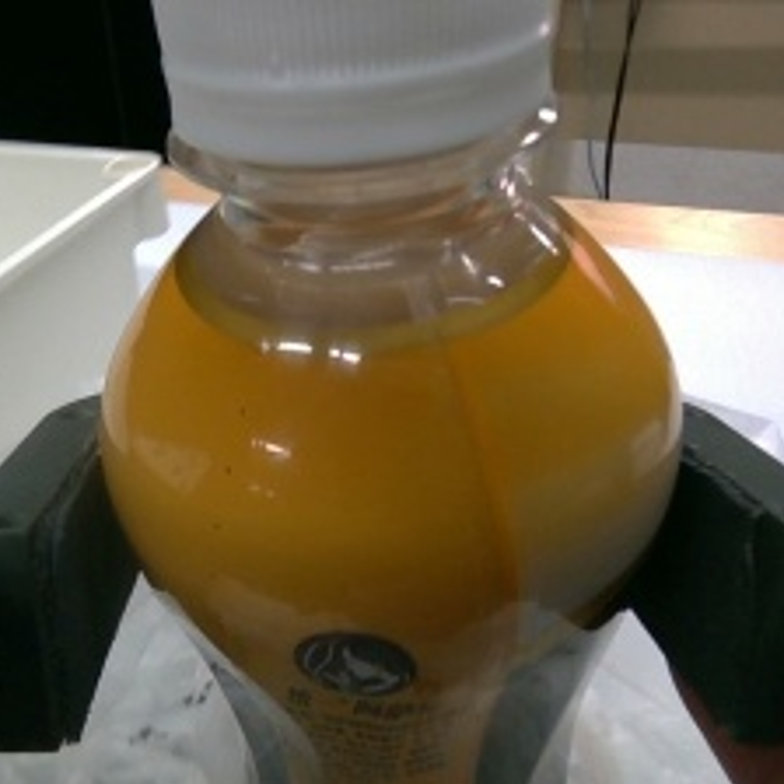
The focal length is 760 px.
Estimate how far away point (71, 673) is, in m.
0.076
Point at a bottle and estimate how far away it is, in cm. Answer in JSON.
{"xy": [393, 393], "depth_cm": 6.4}
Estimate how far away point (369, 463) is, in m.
0.064
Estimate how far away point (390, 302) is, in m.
0.066
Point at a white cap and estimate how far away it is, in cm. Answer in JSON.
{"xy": [316, 82], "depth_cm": 5.8}
